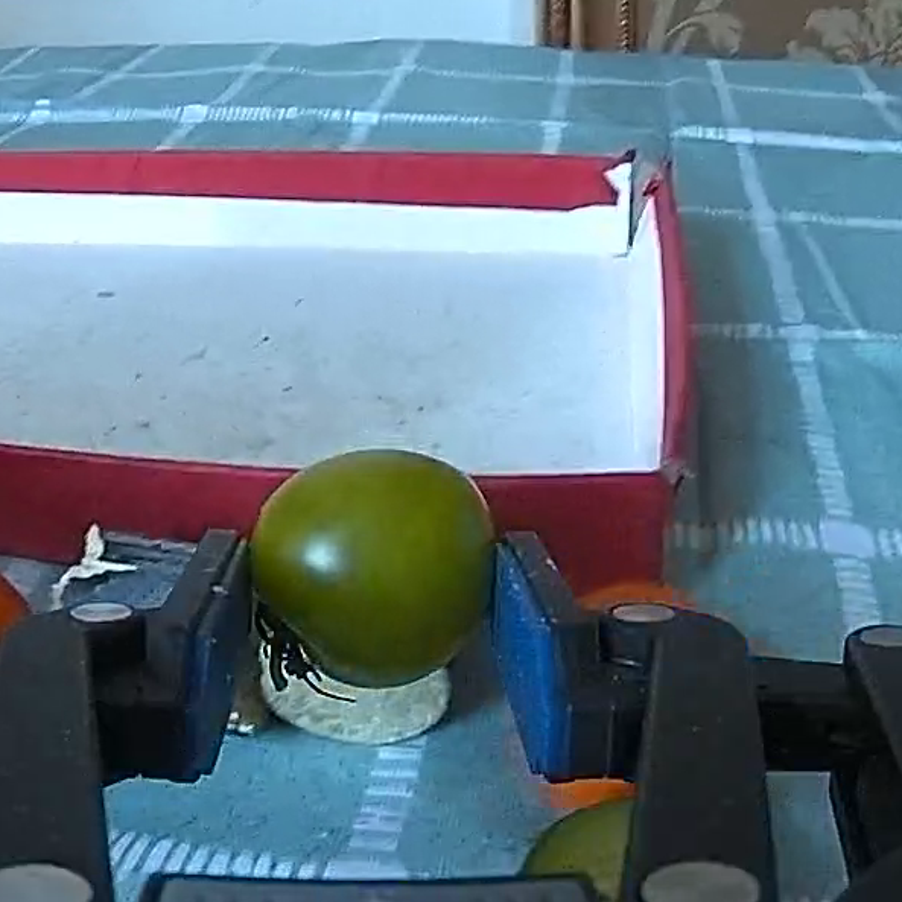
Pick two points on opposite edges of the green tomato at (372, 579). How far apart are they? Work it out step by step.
Physical span: about 3.0 cm
Edges: (372, 451), (372, 686)
Span in the image = 686 - 451 = 235 px
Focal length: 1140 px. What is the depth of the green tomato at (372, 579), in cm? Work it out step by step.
Distance = focal length * physical span / span in the image = 1140 * 3.0 / 235 = 14.6 cm
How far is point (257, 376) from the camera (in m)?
0.312
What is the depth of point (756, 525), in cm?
24.2
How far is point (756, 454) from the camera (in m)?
0.269
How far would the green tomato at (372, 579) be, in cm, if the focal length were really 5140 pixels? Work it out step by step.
Distance = focal length * physical span / span in the image = 5140 * 3.0 / 235 = 65.6 cm
